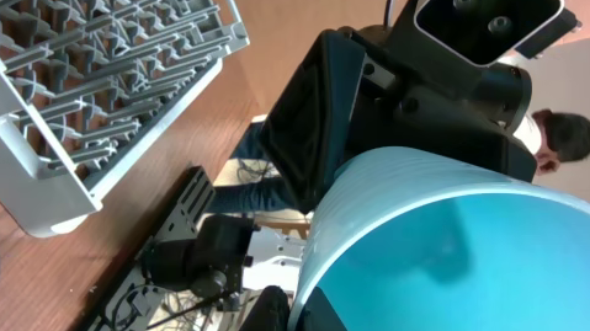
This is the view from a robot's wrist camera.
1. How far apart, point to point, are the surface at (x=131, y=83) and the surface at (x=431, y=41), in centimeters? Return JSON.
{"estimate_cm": 47.1}
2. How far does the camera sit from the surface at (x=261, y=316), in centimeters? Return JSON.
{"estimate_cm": 7.5}
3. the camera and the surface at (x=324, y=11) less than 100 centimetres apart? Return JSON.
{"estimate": true}
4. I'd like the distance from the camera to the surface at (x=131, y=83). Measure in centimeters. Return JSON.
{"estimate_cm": 55.3}
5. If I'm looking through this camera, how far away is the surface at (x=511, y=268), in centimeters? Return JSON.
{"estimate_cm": 12.0}
